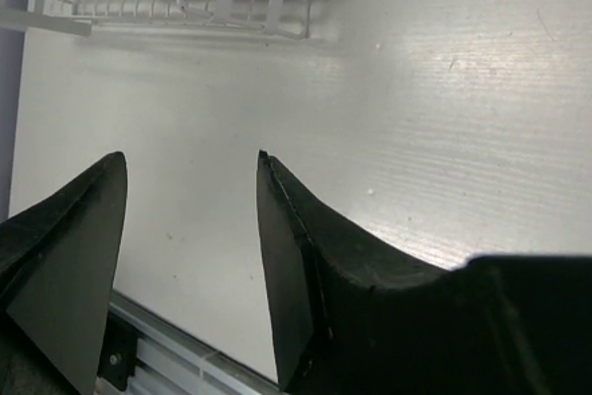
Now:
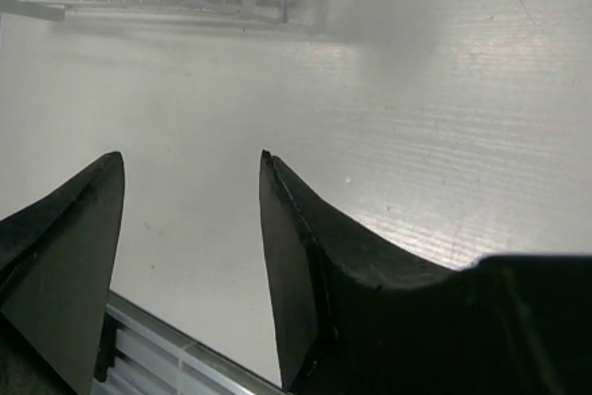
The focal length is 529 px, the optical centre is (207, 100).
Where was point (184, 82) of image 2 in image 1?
[207, 95]
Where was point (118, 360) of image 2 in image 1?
[139, 369]
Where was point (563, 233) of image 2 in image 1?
[583, 244]
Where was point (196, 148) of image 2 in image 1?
[219, 160]
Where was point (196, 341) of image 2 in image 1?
[217, 351]
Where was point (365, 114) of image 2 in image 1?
[386, 127]
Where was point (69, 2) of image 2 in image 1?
[95, 17]
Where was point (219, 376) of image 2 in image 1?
[240, 386]
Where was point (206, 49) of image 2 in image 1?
[229, 63]
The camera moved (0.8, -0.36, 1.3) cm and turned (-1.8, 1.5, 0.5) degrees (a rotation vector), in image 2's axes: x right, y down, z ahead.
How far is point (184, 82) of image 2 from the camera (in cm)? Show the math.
Match in image 1: (207, 95)
Lens distortion: small
With the camera's turn undone = (207, 95) rotated by (1.8, -1.5, -0.5) degrees = (193, 78)
Shift in x = 193 - 184 = 9 px, too small to triangulate
Estimated depth: about 50.4 cm
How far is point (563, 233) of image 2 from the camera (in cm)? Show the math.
Match in image 1: (583, 244)
Lens distortion: small
With the camera's turn undone = (583, 244) rotated by (1.8, -1.5, -0.5) degrees = (561, 221)
Shift in y = 221 - 233 = -12 px
Pixels from centre = 221 - 100 = 121 px
Depth = (focal length * move down - pixels from centre * move ahead) / shift = (529 * (-0.36) - 121 * 1.3) / (-12) = (-190.44 - 157.3) / (-12) = -347.74 / (-12) = 29.0 cm
